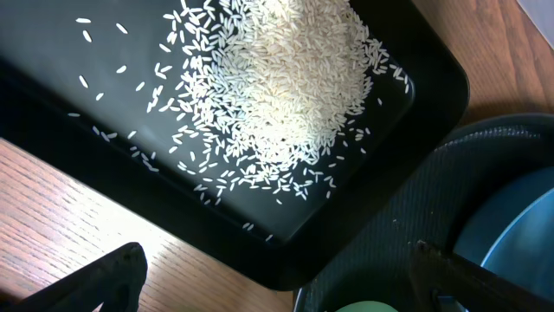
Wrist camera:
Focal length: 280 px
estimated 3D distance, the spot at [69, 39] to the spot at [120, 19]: 31 mm.
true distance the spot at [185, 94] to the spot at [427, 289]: 162 mm.
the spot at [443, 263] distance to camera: 78 mm.
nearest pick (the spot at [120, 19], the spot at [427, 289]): The spot at [427, 289].
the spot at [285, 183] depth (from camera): 212 mm.
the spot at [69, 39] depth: 158 mm.
